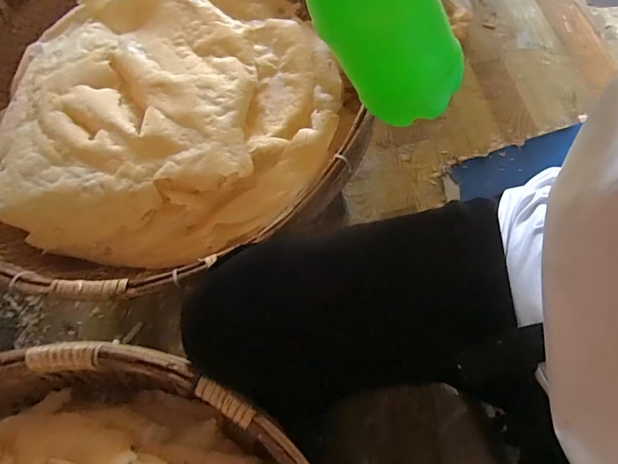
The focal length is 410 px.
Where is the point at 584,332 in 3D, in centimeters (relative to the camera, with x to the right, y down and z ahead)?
(18.7, 6.8, 26.5)

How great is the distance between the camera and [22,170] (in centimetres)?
59.8

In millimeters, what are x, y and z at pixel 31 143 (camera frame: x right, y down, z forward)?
(-389, -128, 612)

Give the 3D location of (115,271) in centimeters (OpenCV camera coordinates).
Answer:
(-29.2, 5.7, 66.3)

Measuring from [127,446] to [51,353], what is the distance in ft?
0.399

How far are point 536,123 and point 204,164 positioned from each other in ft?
2.789

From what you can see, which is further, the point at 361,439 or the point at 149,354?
the point at 361,439

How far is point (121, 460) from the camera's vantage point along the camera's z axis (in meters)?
0.434

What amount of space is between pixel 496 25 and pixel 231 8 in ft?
2.654

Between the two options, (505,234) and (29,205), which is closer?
(505,234)

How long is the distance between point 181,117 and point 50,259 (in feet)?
0.941

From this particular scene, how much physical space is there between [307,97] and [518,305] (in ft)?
1.485

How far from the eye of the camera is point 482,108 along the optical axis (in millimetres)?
1006

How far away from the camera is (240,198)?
24.41 inches

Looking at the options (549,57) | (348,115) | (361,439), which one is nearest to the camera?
(348,115)

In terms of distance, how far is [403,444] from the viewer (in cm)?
81.4

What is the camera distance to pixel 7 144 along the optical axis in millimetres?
633

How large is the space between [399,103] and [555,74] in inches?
34.37

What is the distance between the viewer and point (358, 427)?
0.822m

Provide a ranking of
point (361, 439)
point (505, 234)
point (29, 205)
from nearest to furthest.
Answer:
point (505, 234)
point (29, 205)
point (361, 439)

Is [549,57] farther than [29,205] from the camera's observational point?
Yes

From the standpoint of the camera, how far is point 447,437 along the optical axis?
826mm

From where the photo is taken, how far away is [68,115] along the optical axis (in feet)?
2.052
